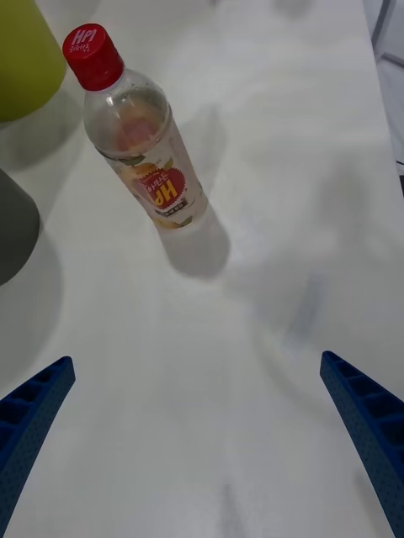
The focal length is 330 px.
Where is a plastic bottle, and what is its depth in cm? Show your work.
Position in the image: (134, 126)
Edge pixels: (92, 141), (171, 110)
Size in the image = √((171 − 92)² + (141 − 110)²) = 85 px
Actual size ≈ 6.4 cm
Distance from the camera = focal length × actual size / size in the image = 330 × 6.4 / 85 = 24.8 cm
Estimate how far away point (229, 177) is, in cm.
38.5
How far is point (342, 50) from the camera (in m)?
0.403
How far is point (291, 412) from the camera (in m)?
0.299
